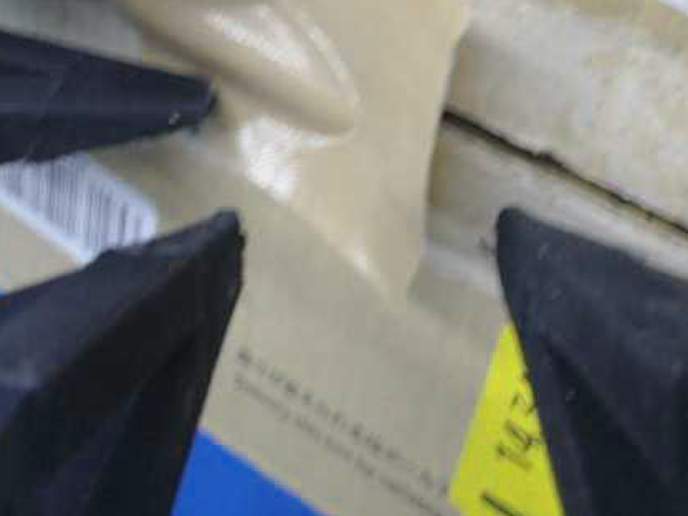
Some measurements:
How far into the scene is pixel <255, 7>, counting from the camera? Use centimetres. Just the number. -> 18.0
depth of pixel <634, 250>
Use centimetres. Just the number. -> 15.6
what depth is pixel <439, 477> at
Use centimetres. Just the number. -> 19.9
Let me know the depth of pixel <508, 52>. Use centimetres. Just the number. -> 15.7
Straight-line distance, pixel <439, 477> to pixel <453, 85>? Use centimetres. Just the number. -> 7.7
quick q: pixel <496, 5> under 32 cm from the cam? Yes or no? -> Yes.
